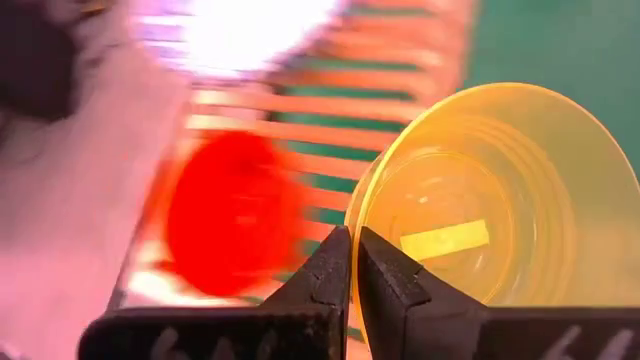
Checking: how far is the spot at <446, 167> from my camera right now? A rough figure will do. Reply in plain English. In this image, the depth of the spot at <446, 167> is roughly 16 centimetres.
distance from camera to the spot at <517, 28>? A rough figure will do. Reply in plain English. The range from the camera to the spot at <517, 28> is 29 centimetres.
Depth reading at the spot at <26, 165>? A rough figure will do. Reply in plain English. The spot at <26, 165> sits 34 centimetres from the camera.
